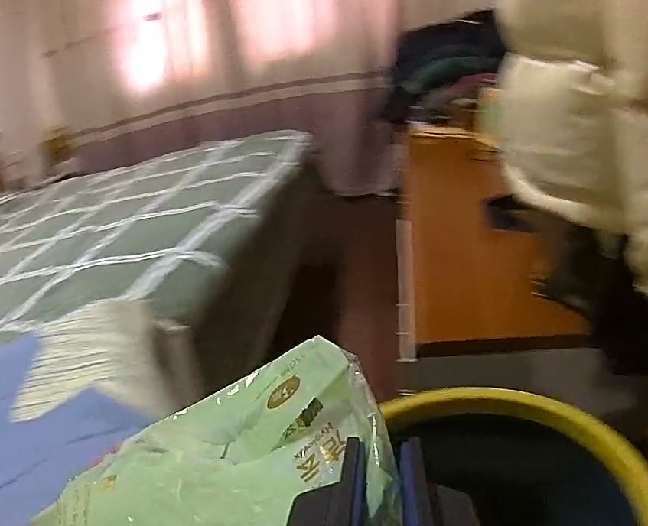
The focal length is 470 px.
camera depth of the spot at pixel (574, 458) - 273 mm
the spot at pixel (310, 218) z distance from camera - 1943 mm
dist the spot at pixel (599, 167) to the spot at pixel (57, 417) - 405 mm
